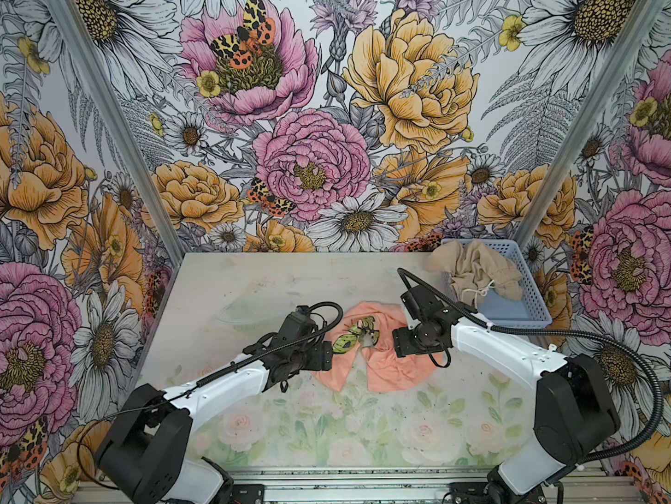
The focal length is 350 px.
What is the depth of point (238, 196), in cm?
109.2
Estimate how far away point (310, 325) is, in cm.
70.5
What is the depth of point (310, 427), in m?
0.86
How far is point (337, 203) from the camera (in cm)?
111.1
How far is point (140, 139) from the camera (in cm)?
95.2
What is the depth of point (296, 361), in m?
0.72
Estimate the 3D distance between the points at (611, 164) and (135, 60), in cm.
115.1
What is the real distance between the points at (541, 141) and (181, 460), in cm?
111.7
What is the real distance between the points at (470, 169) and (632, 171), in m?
0.37
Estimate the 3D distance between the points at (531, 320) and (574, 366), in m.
0.63
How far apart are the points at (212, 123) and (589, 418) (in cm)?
100.6
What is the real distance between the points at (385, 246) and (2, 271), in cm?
101.0
